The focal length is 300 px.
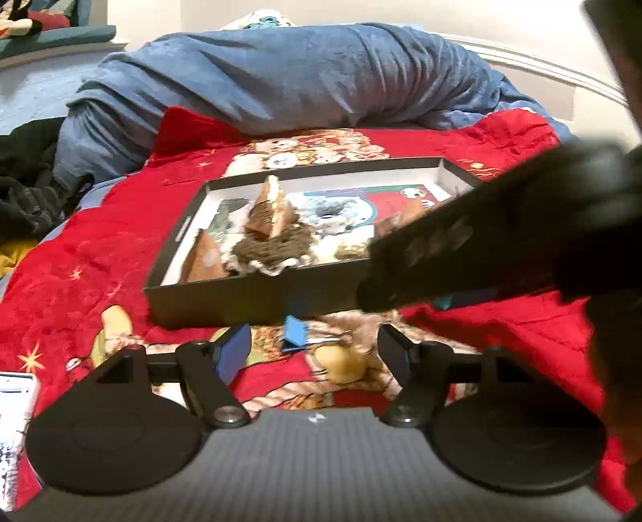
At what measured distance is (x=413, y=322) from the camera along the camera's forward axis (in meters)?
0.190

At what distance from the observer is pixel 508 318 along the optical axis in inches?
7.02

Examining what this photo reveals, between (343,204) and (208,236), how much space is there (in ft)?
0.578

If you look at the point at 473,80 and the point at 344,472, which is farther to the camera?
the point at 473,80

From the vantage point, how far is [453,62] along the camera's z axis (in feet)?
1.981

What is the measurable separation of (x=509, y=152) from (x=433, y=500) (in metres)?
0.695

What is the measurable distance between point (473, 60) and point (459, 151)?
14.87 inches

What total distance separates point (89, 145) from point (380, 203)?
636 mm

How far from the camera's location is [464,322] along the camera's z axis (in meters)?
0.183

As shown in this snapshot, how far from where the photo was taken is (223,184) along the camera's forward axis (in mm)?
360

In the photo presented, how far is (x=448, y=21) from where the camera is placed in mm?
835

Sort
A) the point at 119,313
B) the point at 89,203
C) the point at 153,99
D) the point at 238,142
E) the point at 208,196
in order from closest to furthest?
the point at 119,313, the point at 208,196, the point at 89,203, the point at 153,99, the point at 238,142

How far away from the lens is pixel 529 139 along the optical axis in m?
0.522

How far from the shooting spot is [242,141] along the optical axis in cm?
64.5

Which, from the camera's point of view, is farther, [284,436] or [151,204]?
[151,204]

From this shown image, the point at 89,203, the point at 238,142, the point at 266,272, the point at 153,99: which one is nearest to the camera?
the point at 266,272

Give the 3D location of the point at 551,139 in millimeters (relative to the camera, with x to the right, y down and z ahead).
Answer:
(532, -264, 484)

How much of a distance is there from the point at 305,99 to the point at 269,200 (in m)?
0.445

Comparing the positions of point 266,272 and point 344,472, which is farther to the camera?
point 266,272

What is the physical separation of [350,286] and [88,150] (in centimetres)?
67.0

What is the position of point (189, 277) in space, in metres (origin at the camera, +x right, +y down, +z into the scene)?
(-0.090, 0.016, 0.198)

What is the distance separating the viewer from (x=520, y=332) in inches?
6.50

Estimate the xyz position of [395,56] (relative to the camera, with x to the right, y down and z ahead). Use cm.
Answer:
(18.4, -46.9, 57.7)
